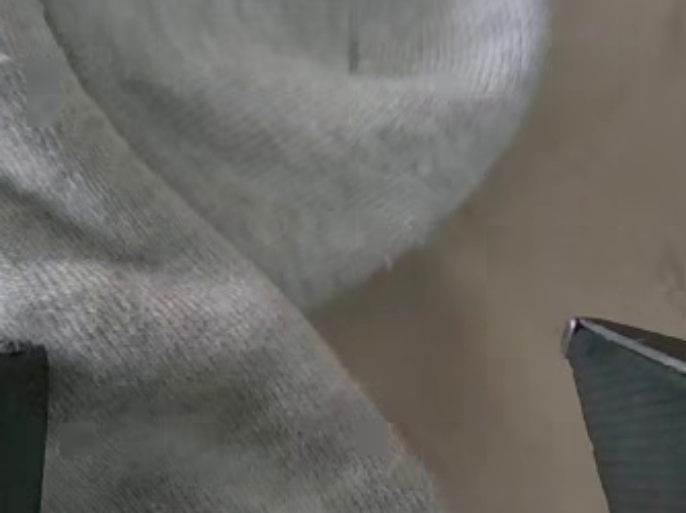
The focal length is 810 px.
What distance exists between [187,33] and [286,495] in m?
0.067

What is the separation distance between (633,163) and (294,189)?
0.226 ft

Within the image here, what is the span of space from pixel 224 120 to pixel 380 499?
2.16 inches

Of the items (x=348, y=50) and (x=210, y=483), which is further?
(x=348, y=50)

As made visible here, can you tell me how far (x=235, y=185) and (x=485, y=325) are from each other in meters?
0.046

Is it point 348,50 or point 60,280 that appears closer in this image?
point 60,280

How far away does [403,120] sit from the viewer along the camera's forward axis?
0.400ft

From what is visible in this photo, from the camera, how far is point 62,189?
0.308 ft

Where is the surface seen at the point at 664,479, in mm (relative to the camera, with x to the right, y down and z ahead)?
(32, 22, 85)

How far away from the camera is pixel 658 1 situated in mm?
166

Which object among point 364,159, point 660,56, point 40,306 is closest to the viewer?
point 40,306

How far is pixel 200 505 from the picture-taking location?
92mm

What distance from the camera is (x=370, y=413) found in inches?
3.90

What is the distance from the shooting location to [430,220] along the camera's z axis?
12.6 centimetres

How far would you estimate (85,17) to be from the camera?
112mm

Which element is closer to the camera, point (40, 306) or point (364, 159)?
point (40, 306)

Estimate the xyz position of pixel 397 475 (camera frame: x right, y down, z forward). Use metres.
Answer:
(0.006, 0.026, 0.097)

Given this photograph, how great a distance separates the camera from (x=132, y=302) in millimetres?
92

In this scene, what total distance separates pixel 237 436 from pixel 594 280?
0.072m

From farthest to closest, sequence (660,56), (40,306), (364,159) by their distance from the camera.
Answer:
(660,56), (364,159), (40,306)

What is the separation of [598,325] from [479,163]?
3.8 centimetres

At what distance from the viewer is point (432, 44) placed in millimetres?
130

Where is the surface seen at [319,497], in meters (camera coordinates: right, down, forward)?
(-0.003, 0.029, 0.095)
